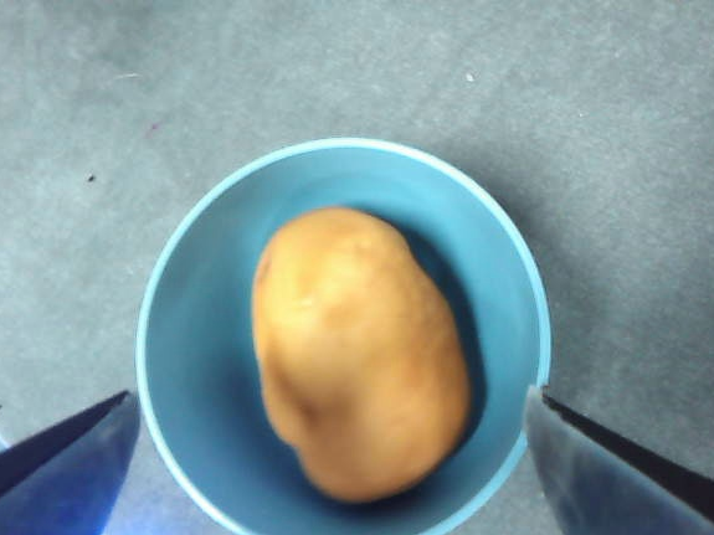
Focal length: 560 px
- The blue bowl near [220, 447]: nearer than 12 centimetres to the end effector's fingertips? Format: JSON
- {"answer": true}
